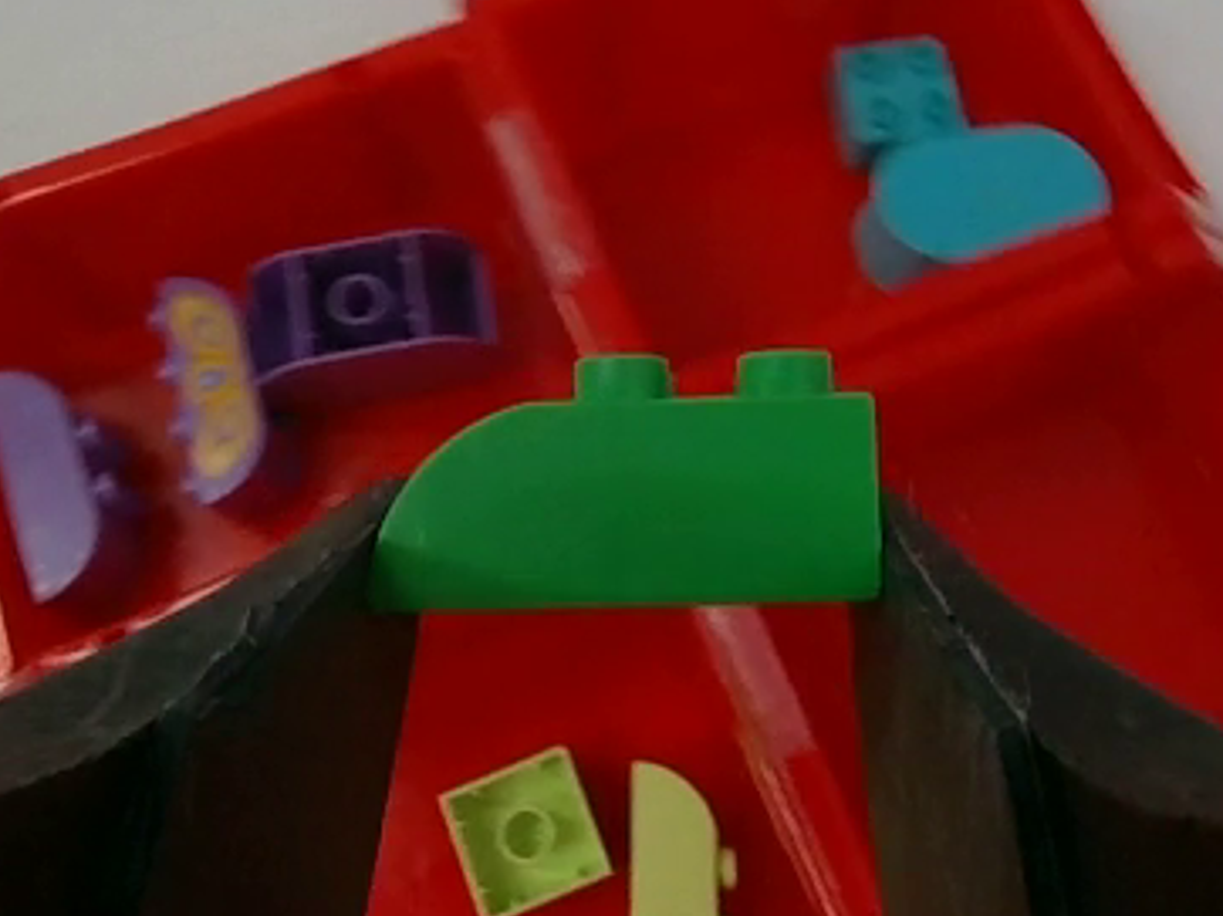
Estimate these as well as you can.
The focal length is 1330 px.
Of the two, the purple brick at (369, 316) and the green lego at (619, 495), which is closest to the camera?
the green lego

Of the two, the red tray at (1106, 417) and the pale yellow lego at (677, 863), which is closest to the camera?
the pale yellow lego

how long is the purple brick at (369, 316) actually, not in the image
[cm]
6.1 centimeters

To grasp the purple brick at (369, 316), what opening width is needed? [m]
0.039 meters

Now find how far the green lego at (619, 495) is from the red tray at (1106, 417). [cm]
27.2 centimeters

